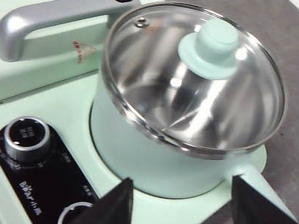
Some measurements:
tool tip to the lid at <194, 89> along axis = 6.5 inches
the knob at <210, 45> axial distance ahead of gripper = 5.4 inches
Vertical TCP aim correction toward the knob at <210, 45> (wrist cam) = up
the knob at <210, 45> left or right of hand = right
